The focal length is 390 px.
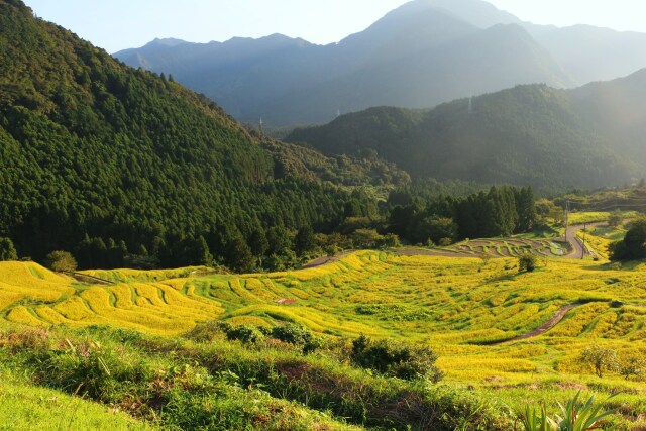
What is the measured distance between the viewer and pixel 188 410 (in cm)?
714

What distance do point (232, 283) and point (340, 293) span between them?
13756 mm

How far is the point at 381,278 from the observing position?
201 feet

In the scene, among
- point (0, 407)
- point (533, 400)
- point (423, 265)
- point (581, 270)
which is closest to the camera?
point (0, 407)

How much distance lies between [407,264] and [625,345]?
47.2 meters

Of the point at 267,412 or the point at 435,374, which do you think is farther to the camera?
the point at 435,374

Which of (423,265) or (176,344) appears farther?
(423,265)

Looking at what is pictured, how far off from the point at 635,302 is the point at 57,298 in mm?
49803

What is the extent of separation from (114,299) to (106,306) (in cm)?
282

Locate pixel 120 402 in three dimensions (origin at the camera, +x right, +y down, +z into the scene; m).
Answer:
(-3.84, 3.54, 7.45)

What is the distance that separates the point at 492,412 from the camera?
25.3 feet

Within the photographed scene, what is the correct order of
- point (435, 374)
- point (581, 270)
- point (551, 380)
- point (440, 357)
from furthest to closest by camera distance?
point (581, 270), point (440, 357), point (551, 380), point (435, 374)

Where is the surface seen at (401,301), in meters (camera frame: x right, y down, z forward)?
(8.84, 9.70, 44.44)

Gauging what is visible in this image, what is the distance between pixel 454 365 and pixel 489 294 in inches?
963

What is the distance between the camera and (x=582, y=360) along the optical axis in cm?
2111

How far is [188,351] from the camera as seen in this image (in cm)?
1057

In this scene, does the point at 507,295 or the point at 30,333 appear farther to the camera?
the point at 507,295

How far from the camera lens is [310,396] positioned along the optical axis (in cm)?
880

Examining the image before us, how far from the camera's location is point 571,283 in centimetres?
4222

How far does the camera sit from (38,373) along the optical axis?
823 centimetres

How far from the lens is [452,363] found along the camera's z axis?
2134 centimetres

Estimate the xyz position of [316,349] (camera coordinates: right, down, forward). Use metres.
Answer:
(-0.24, 4.91, 14.39)

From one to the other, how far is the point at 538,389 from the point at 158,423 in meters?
11.7
